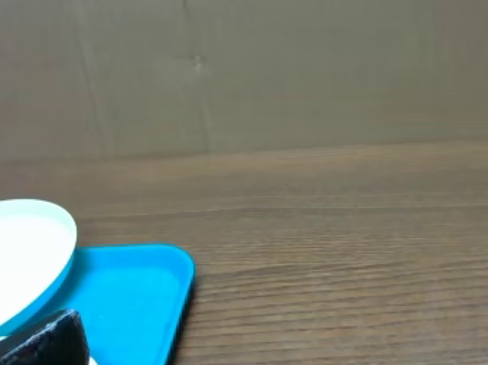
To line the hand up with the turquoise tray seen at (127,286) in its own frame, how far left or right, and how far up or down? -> To center the turquoise tray seen at (127,286) on the tool axis, the gripper moves 15.3 centimeters to the left and 18.5 centimeters down.
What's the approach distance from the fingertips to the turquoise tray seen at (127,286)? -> Projected onto the approach axis, the distance from the fingertips to the turquoise tray seen at (127,286) comes to 24.1 centimeters.
